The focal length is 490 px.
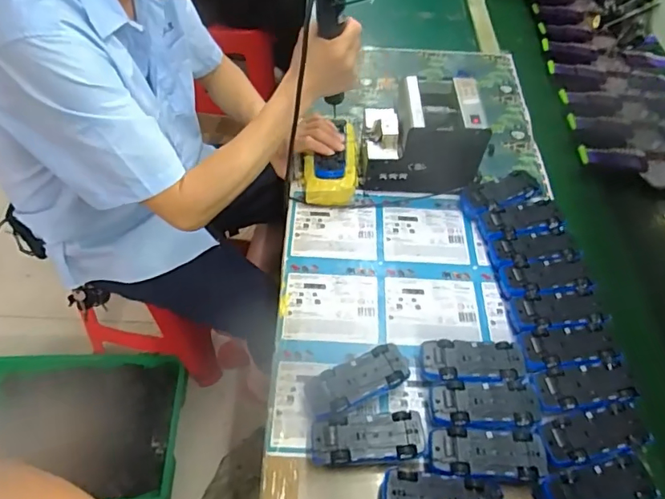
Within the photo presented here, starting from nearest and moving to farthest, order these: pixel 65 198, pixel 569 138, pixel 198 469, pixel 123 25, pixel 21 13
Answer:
pixel 21 13 → pixel 123 25 → pixel 65 198 → pixel 569 138 → pixel 198 469

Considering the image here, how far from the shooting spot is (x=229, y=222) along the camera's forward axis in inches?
43.68

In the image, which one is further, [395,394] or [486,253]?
[486,253]

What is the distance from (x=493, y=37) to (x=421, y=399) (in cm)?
93.3

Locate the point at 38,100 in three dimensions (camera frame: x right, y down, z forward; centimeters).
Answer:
(-35.7, -18.1, 59.1)

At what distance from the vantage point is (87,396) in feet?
4.228

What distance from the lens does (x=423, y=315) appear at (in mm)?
692

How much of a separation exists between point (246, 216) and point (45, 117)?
540 mm

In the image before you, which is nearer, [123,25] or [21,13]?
[21,13]

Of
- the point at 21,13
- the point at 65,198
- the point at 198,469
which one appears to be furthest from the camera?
the point at 198,469

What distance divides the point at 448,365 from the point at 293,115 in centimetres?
39.5

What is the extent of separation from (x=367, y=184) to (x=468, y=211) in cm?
17.0

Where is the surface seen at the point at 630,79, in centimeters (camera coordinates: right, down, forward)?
(62.7, -35.6, 102.1)

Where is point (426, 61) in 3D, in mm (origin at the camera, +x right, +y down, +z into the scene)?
(202, -406, 1049)

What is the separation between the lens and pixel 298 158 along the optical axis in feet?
2.762

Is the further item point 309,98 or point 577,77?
point 577,77

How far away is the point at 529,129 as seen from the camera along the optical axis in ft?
3.056

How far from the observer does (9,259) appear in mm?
1476

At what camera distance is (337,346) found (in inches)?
26.06

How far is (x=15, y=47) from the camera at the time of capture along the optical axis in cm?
55.9

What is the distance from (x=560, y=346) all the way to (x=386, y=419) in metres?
0.252

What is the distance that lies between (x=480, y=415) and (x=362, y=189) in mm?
407

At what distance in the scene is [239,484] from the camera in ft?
3.220
